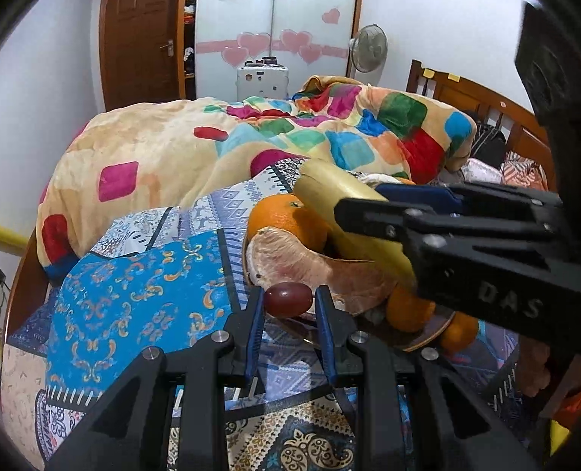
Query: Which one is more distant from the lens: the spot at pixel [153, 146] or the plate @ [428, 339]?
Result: the spot at pixel [153, 146]
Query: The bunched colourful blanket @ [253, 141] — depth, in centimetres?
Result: 38.4 centimetres
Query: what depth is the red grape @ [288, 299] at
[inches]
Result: 4.5 inches
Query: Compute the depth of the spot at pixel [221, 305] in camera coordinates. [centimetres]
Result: 16.4 centimetres
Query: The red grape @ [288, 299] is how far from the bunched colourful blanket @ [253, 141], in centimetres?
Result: 34.2 centimetres
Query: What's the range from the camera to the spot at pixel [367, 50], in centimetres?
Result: 121.3 centimetres
